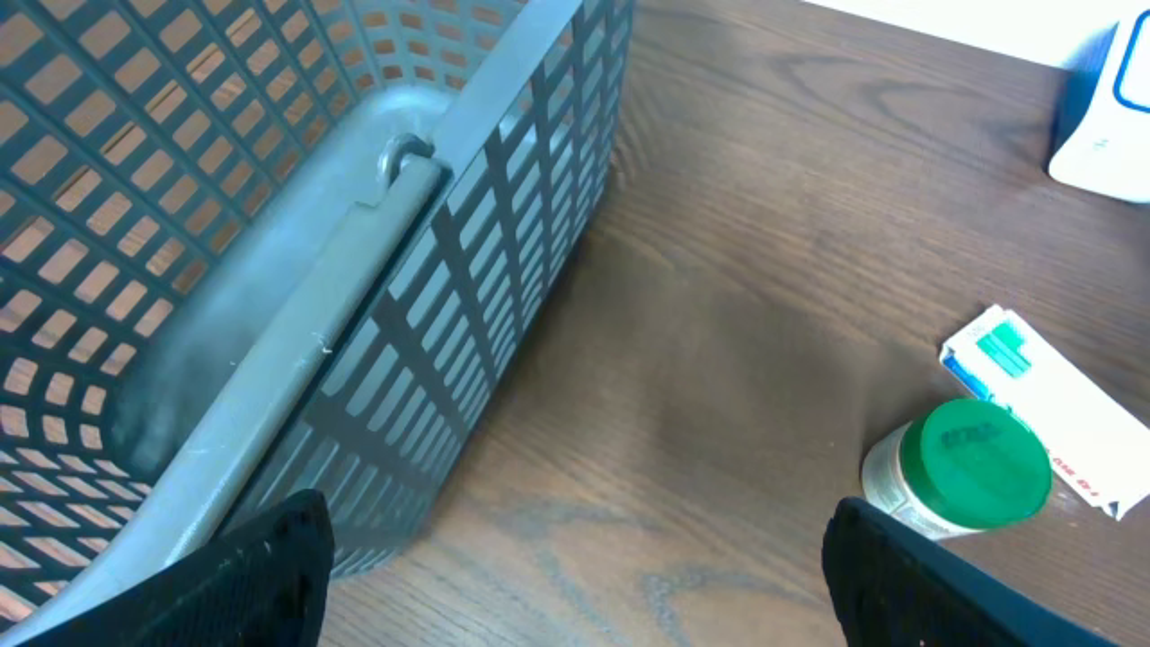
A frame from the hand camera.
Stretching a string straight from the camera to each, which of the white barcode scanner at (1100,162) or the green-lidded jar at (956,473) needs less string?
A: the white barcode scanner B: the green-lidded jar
B
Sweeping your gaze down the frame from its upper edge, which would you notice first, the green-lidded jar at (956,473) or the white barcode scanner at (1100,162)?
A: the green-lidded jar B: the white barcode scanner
B
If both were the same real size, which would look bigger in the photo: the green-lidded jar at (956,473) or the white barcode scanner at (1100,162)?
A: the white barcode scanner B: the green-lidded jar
B
